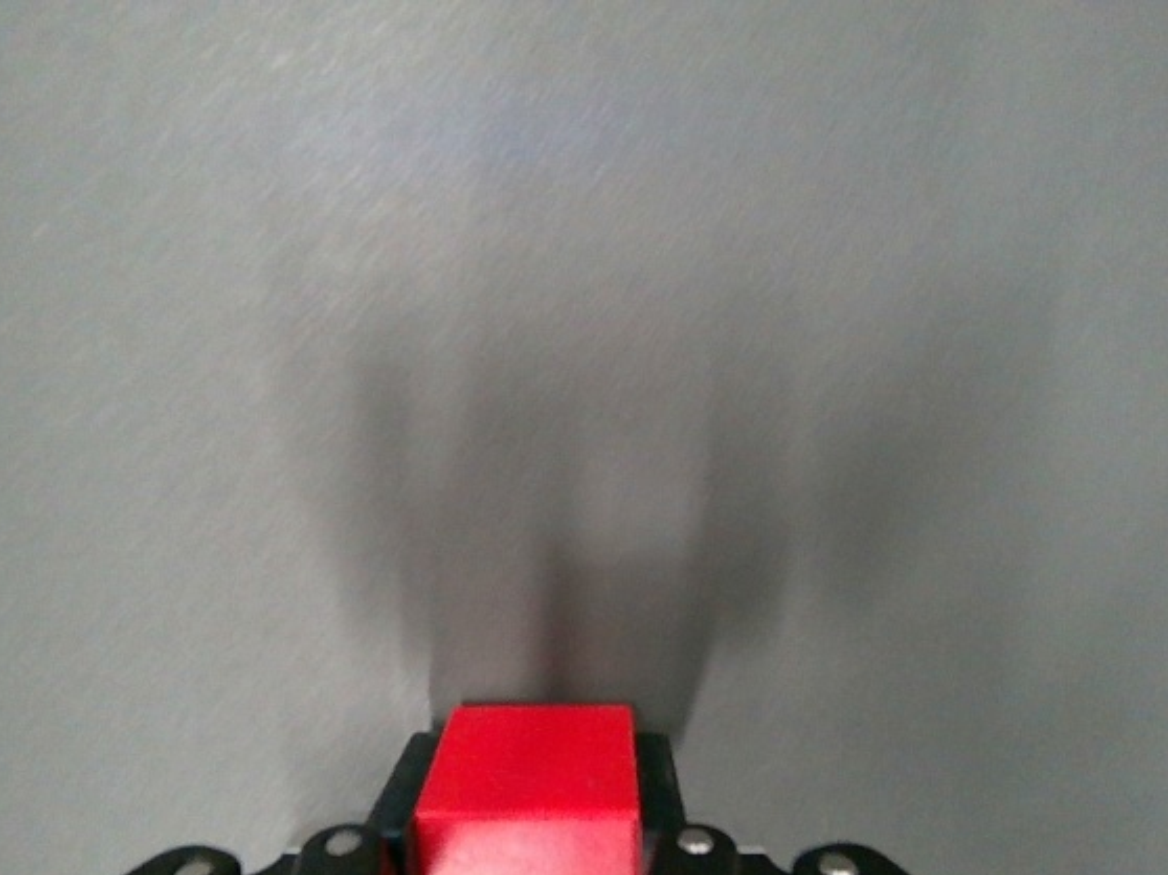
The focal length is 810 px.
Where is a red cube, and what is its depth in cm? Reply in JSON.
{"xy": [530, 836], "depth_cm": 12.5}
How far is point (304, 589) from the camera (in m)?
0.16
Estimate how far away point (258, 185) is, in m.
0.14
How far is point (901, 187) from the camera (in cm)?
14.3
